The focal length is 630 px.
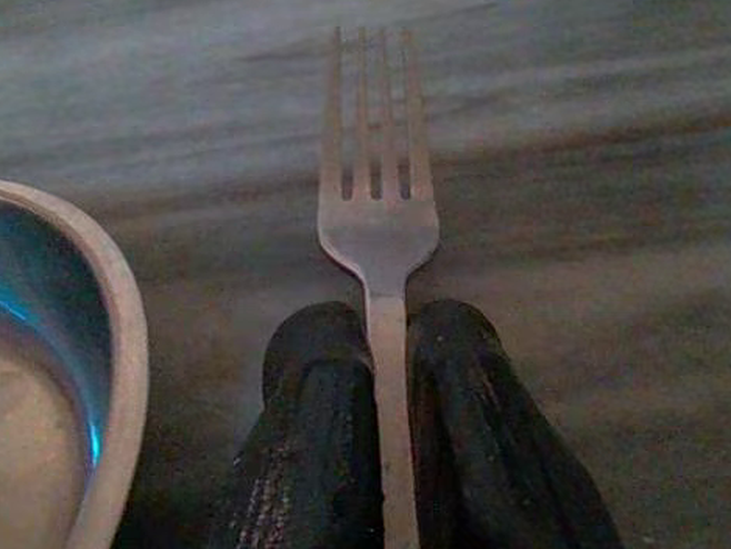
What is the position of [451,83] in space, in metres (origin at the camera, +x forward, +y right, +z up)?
(0.166, 0.022, 0.050)

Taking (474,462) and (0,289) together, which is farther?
(0,289)

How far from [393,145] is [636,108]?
0.057 m

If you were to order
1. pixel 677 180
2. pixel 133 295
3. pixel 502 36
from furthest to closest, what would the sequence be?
pixel 502 36 > pixel 677 180 > pixel 133 295

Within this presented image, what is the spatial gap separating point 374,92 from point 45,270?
93mm

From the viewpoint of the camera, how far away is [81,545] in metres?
0.075

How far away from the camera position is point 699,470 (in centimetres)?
9.0

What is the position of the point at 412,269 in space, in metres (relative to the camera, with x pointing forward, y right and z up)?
(0.125, 0.009, 0.001)

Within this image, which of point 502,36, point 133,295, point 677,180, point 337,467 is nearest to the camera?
point 337,467

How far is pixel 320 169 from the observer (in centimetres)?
14.9

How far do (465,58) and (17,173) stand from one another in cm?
12.4

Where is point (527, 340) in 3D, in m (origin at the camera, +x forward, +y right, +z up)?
(0.105, 0.027, -0.011)

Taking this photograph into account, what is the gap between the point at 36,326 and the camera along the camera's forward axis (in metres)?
0.121

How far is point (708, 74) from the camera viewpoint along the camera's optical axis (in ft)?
0.519

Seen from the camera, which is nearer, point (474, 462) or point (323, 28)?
point (474, 462)

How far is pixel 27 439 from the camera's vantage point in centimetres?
10.9

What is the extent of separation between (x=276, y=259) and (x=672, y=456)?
77mm

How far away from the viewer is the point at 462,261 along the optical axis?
12.2 centimetres

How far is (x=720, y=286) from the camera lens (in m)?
0.111

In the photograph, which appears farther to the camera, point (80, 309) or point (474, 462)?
point (80, 309)

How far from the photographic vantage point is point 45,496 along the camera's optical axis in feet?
0.332

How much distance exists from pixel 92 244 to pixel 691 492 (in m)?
0.104

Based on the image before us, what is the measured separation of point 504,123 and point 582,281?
0.172 ft
